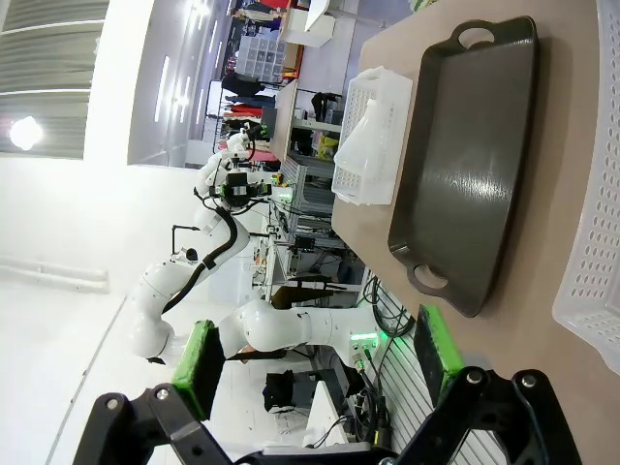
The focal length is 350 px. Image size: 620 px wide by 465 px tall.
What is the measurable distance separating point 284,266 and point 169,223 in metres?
2.10

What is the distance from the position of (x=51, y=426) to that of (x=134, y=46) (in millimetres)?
4341

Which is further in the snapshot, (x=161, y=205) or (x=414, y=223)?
(x=161, y=205)

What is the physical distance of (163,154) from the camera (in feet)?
18.61

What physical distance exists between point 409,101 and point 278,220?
90.62 inches

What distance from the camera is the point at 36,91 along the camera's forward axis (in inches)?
129.50

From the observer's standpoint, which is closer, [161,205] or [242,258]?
[242,258]

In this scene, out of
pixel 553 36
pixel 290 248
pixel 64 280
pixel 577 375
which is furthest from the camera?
pixel 64 280

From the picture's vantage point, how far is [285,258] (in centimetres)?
316.8

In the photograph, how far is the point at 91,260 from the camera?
4.24 meters

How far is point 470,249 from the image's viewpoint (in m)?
0.45

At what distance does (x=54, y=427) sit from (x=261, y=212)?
9.277ft

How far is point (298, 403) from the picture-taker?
3140mm

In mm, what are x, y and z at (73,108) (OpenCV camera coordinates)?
(-3062, -1718, 3571)

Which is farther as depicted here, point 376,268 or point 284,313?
point 284,313

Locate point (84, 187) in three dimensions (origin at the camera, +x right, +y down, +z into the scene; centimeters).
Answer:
(-298.8, -72.7, 394.8)

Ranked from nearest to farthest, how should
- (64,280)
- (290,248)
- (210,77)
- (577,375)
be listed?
(577,375), (290,248), (64,280), (210,77)

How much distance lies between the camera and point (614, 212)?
0.21m

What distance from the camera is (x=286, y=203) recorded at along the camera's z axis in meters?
2.67

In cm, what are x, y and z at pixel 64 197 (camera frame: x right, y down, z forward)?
(-329.5, -60.6, 387.3)

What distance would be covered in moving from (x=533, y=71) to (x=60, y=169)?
5.00m

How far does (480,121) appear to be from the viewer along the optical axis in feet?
1.45

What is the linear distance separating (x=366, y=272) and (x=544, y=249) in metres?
2.39
